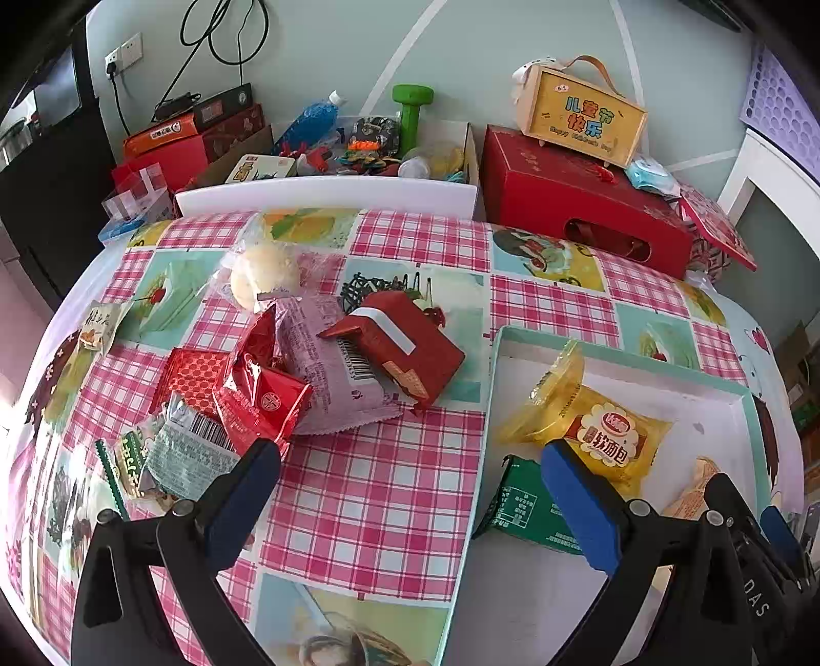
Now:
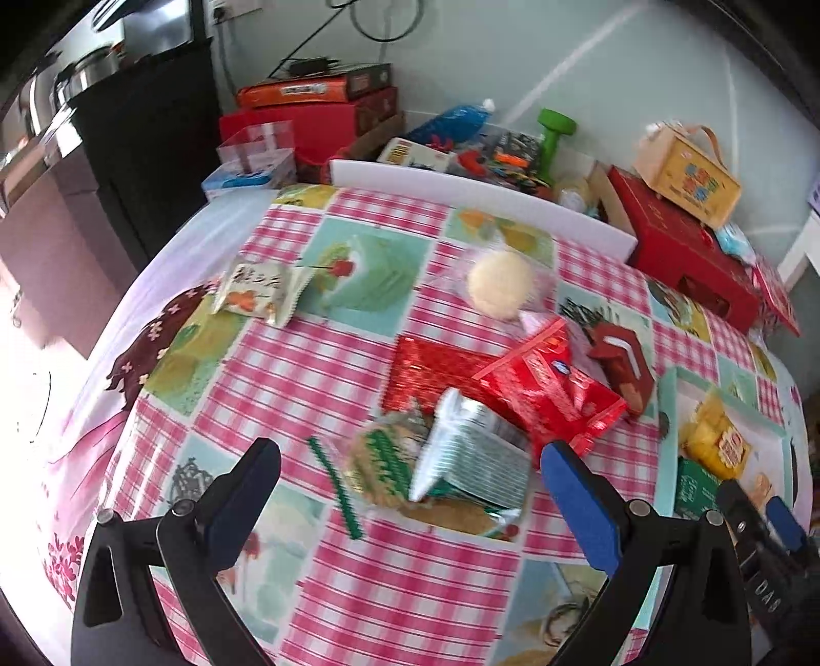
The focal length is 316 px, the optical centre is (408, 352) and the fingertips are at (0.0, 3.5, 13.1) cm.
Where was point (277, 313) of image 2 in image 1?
[105, 345]
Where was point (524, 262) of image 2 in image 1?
[276, 250]
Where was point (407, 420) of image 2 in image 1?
[152, 423]
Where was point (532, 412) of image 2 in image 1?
[227, 408]
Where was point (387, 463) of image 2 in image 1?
[134, 459]
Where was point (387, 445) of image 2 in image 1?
[135, 445]
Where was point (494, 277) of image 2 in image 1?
[242, 273]
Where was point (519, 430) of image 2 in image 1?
[224, 428]
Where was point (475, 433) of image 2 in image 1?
[174, 432]
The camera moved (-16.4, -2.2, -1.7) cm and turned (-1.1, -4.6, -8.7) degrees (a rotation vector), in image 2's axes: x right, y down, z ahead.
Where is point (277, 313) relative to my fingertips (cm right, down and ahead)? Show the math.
In image 1: (105, 345)
Lens distortion: too large to triangulate
Depth by eye ≈ 23.2 cm
Right of the camera ≈ -10.3 cm
Down from the camera ≈ -3.0 cm
Offset = (right, down, depth) - fingertips = (-10.3, -3.0, 23.2) - (0.0, 3.5, 13.1) = (-10.3, -6.5, 10.1) cm
Between the fingers? no
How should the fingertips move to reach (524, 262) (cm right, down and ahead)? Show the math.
In image 1: (276, 250)
Lens distortion: too large to triangulate
Depth by eye ≈ 23.2 cm
Right of the camera ≈ 9.2 cm
Down from the camera ≈ -7.2 cm
Offset = (right, down, depth) - fingertips = (9.2, -7.2, 23.2) - (0.0, 3.5, 13.1) = (9.2, -10.7, 10.1) cm
Between the fingers? no
